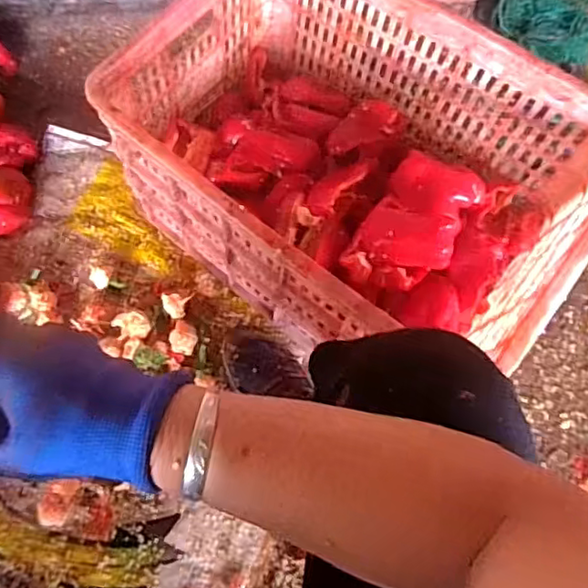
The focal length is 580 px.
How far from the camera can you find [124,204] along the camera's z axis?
0.867 metres

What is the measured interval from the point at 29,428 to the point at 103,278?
0.532 meters

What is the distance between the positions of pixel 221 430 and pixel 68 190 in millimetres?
669

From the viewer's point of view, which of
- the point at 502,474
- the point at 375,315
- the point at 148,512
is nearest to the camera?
the point at 502,474

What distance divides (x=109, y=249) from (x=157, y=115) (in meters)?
0.217

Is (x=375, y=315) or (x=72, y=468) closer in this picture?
(x=72, y=468)

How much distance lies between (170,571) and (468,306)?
46.9 cm

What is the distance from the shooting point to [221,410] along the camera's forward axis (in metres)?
0.324

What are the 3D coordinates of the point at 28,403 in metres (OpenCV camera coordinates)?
(-0.142, 0.057, 0.304)

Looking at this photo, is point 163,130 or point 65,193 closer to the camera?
point 163,130

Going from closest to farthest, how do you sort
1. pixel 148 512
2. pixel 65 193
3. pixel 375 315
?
pixel 375 315 < pixel 148 512 < pixel 65 193

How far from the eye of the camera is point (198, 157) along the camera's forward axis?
2.496 feet

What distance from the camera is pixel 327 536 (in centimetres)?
31.5

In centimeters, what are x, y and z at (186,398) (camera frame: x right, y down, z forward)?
(-6.1, 5.6, 32.7)

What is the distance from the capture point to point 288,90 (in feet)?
2.805

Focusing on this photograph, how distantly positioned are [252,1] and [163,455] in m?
0.661

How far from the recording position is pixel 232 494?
31.6 centimetres

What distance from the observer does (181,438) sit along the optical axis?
315 mm

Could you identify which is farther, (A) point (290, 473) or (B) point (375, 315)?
(B) point (375, 315)

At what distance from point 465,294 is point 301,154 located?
0.879 feet

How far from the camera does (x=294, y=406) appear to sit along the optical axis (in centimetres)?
33.1

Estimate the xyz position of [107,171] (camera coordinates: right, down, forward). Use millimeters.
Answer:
(-298, -193, 879)

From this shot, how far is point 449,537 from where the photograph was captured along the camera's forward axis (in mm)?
302
